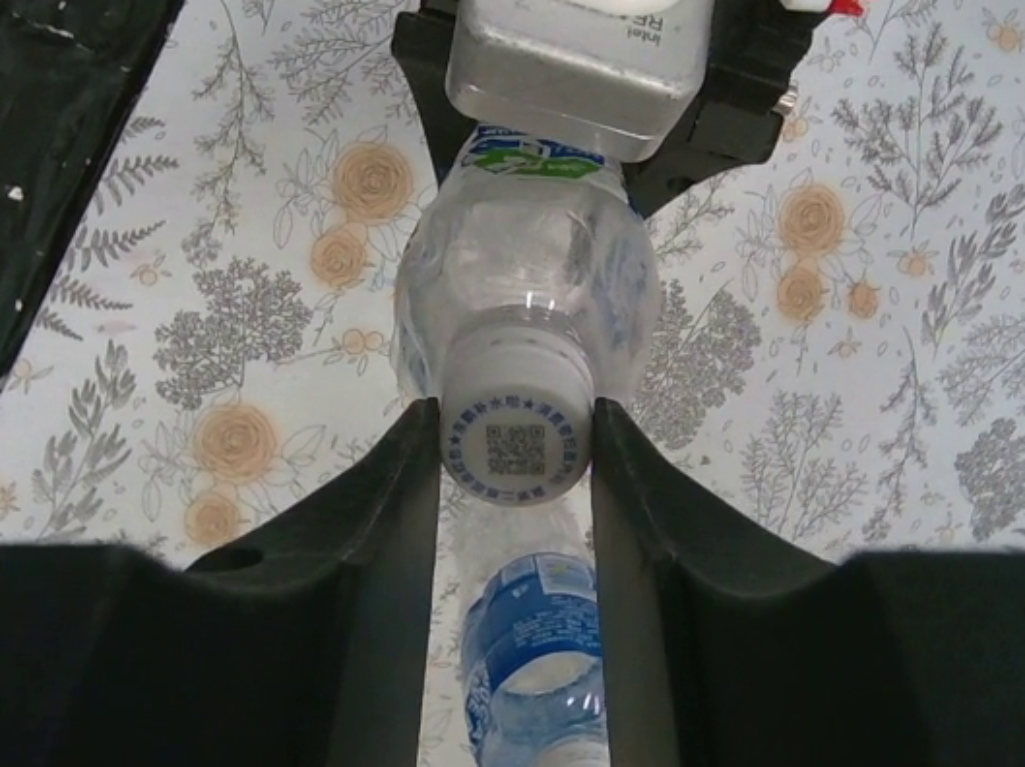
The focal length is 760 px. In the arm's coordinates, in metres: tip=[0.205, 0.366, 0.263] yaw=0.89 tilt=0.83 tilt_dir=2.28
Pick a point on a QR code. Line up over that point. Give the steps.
QR code: at (514, 446)
Going straight down, the gripper lands at: (518, 418)
Offset right in the image ≈ -0.002 m
Offset up in the image ≈ -0.003 m
Image right, in the arm's axes = (cos(yaw), sin(yaw)) = (cos(0.89), sin(0.89)) = (0.629, 0.777)
Image up, in the arm's axes = (-sin(yaw), cos(yaw)) = (-0.777, 0.629)
Move = offset right × image right + offset up × image up = -0.002 × (0.629, 0.777) + (-0.003) × (-0.777, 0.629) = (0.001, -0.003) m
New position = tip + move = (0.205, 0.366) + (0.001, -0.003) = (0.206, 0.363) m
Distance to move = √(0.001² + (-0.003)²) = 0.003 m
Lined up before the move (within 0.02 m)? 0.003 < 0.02, so yes
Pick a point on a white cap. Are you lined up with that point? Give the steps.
White cap: at (518, 384)
Going straight down, the gripper lands at: (518, 418)
Offset right in the image ≈ -0.003 m
Offset up in the image ≈ 0.008 m
Image right, in the arm's axes = (cos(yaw), sin(yaw)) = (cos(0.89), sin(0.89)) = (0.629, 0.777)
Image up, in the arm's axes = (-sin(yaw), cos(yaw)) = (-0.777, 0.629)
Move = offset right × image right + offset up × image up = -0.003 × (0.629, 0.777) + 0.008 × (-0.777, 0.629) = (-0.008, 0.003) m
New position = tip + move = (0.205, 0.366) + (-0.008, 0.003) = (0.197, 0.369) m
Distance to move = √((-0.008)² + 0.003²) = 0.009 m
Lined up (within 0.02 m)? 0.009 < 0.02, so yes
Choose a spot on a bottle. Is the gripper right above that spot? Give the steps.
Bottle: at (528, 281)
Going straight down, the gripper lands at: (518, 418)
Offset right in the image ≈ 0.003 m
Offset up in the image ≈ 0.026 m
Image right, in the arm's axes = (cos(yaw), sin(yaw)) = (cos(0.89), sin(0.89)) = (0.629, 0.777)
Image up, in the arm's axes = (-sin(yaw), cos(yaw)) = (-0.777, 0.629)
Move = offset right × image right + offset up × image up = 0.003 × (0.629, 0.777) + 0.026 × (-0.777, 0.629) = (-0.018, 0.019) m
New position = tip + move = (0.205, 0.366) + (-0.018, 0.019) = (0.187, 0.385) m
Distance to move = √((-0.018)² + 0.019²) = 0.026 m
Lined up (within 0.02 m)? 0.026 ≥ 0.02, so no
